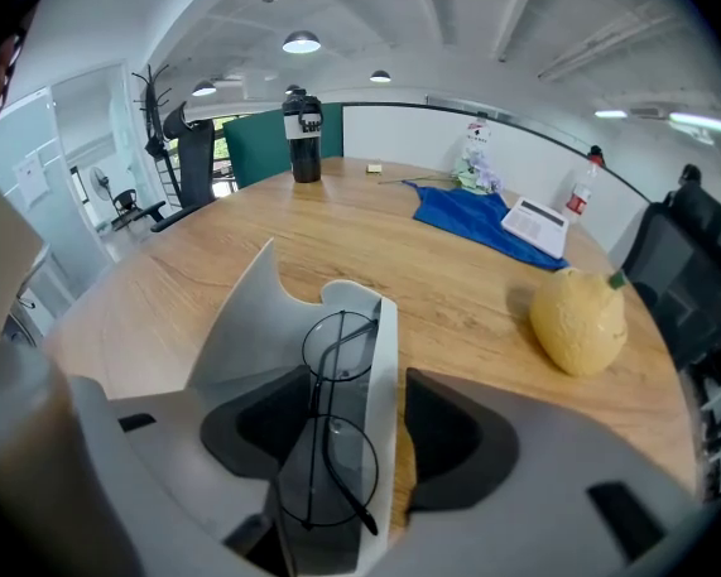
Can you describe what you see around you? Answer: I'm looking over a wooden table in an office-like room with a white ceiling, hanging lamps and some dark chairs. On the table are several everyday items, including flowers, drink containers and a yellow fruit-like object. Close to my gripper is an open white case with glasses in it.
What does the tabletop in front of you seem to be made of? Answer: It seems to be made of wood, or a surface with a wood-grain finish.
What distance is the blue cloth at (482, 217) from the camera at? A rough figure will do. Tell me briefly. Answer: 28 centimetres.
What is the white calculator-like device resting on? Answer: Partly on the blue cloth
